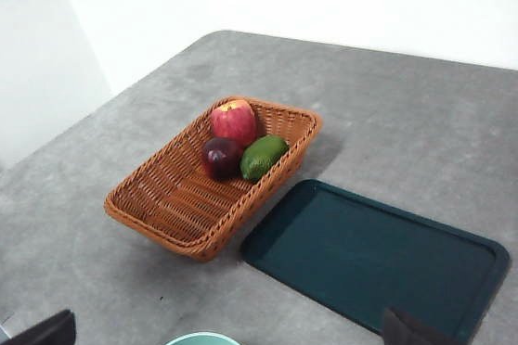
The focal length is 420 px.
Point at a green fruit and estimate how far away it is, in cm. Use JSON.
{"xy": [262, 156], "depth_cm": 56.3}
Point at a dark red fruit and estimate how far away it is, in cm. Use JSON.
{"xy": [221, 158], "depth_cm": 58.0}
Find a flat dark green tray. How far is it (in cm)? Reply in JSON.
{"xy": [369, 255], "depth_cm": 48.5}
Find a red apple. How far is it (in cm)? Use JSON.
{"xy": [234, 121], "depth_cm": 61.4}
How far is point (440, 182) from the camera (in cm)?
54.1
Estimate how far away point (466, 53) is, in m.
0.702
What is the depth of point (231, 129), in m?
0.616
